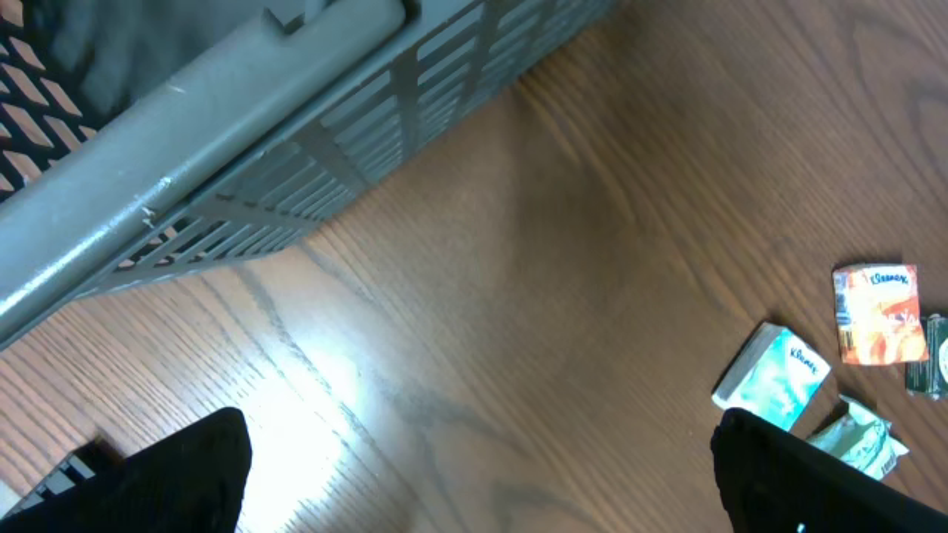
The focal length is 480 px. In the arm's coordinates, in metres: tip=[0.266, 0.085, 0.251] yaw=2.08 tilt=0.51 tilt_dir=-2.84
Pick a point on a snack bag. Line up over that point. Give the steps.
Snack bag: pixel (877, 287)
Going straight down, the gripper lands at: (436, 328)
Error right in the picture ≈ 0.326 m
Error up in the picture ≈ 0.032 m
Picture right, in the arm's axes = (cos(yaw), sin(yaw)) = (cos(2.08), sin(2.08)) = (-0.487, 0.873)
Picture up, in the arm's axes = (-sin(yaw), cos(yaw)) = (-0.873, -0.487)
Move = error right × picture right + error up × picture up = 0.326 × (-0.487, 0.873) + 0.032 × (-0.873, -0.487) = (-0.187, 0.269) m
Target = tip + move = (0.266, 0.085) + (-0.187, 0.269) = (0.079, 0.354) m
Length of the move = √((-0.187)² + 0.269²) = 0.328 m
Lined up already (within 0.02 m)? 0.328 ≥ 0.02, so no
